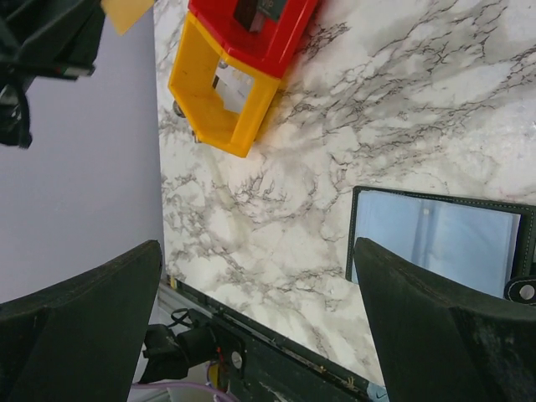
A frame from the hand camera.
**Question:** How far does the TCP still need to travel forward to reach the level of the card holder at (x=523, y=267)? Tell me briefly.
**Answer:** 1.2 inches along the approach axis.

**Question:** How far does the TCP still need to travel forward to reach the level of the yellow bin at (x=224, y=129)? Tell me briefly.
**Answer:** 12.0 inches along the approach axis.

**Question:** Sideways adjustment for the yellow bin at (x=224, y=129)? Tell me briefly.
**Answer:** From here, 2.3 inches to the left.

